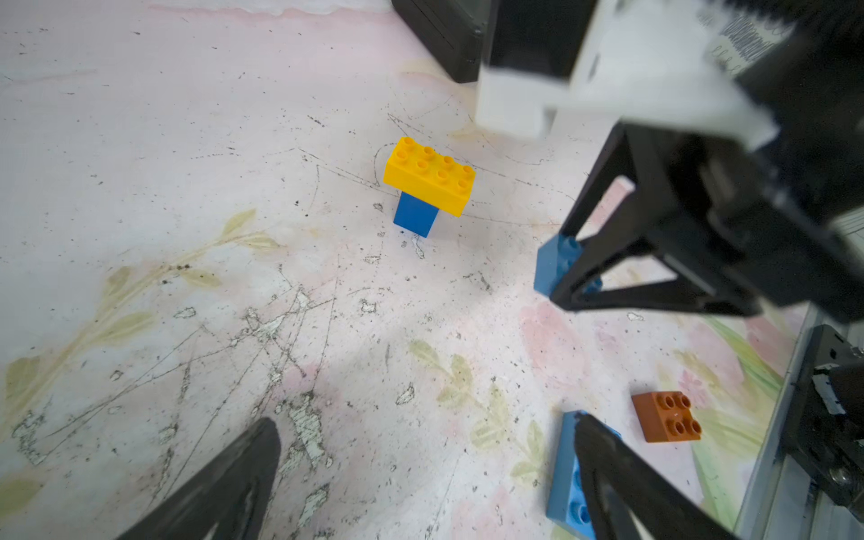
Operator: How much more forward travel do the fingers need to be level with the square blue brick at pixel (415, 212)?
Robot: 0.176 m.
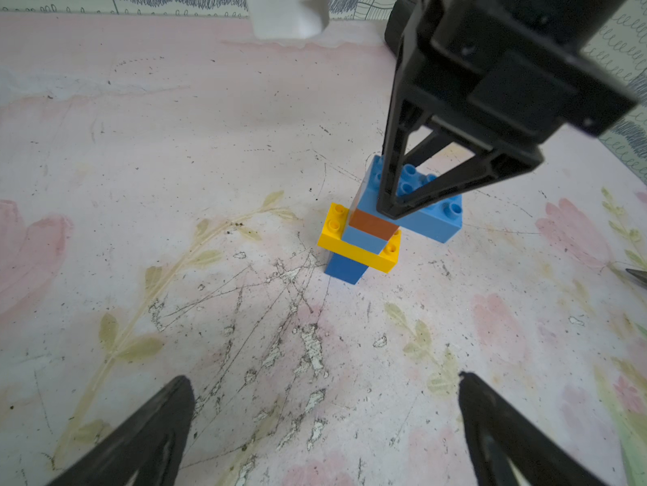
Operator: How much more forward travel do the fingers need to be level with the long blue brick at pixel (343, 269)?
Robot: 0.145 m.
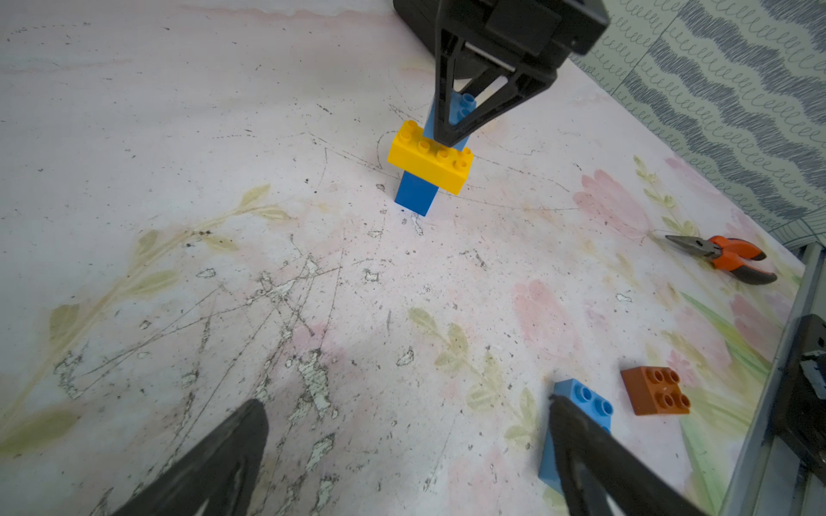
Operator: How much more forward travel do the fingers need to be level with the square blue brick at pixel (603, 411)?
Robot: 0.067 m.
